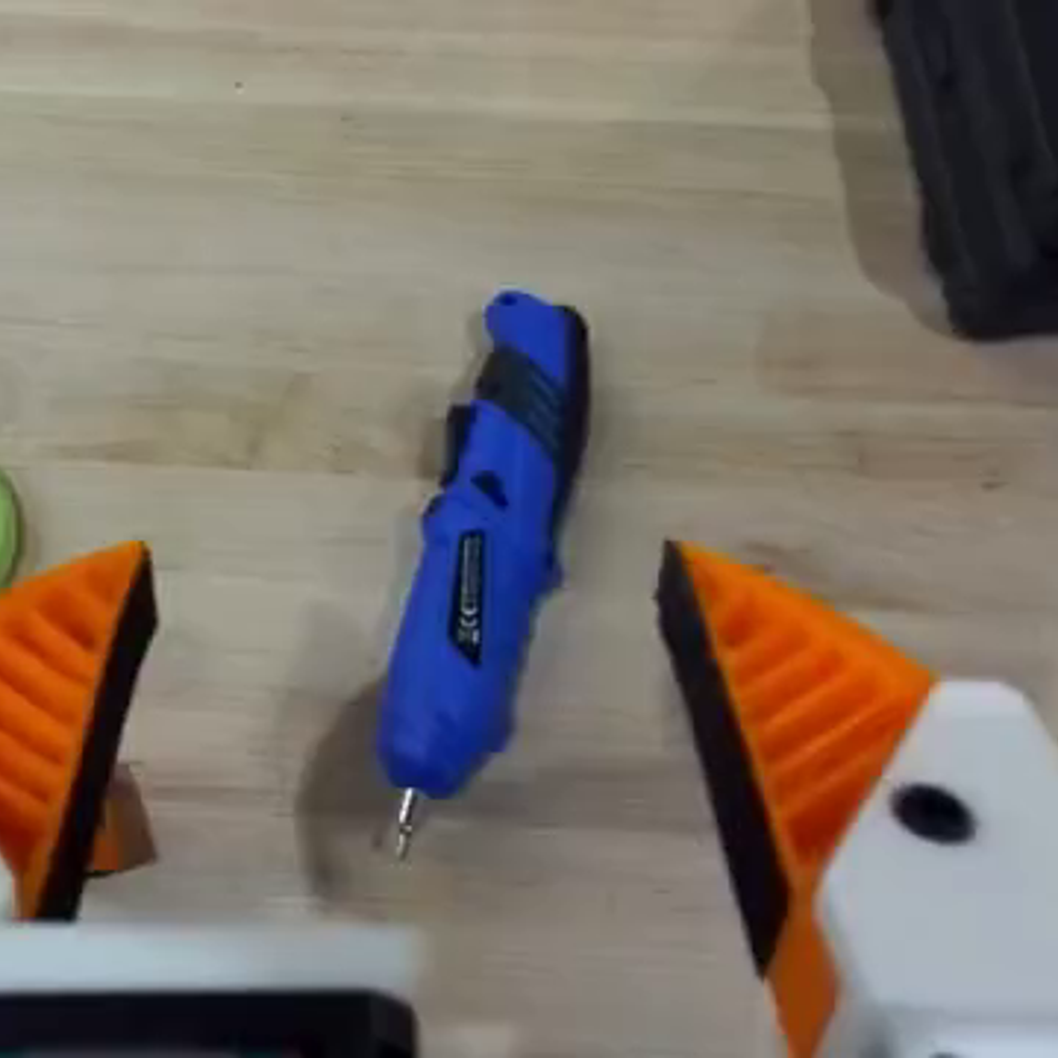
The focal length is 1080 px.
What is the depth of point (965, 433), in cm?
45.8
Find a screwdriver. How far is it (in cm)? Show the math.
Location: (489, 574)
Opposite edges: (434, 798), (547, 303)
Span in pixels = √((547 − 434)² + (798 − 303)²) = 508 px
Real span ≈ 20.0 cm
Distance from the camera = focal length × real span / span in pixels = 1080 × 20.0 / 508 = 42.5 cm
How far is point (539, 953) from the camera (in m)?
0.402
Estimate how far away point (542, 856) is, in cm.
41.2
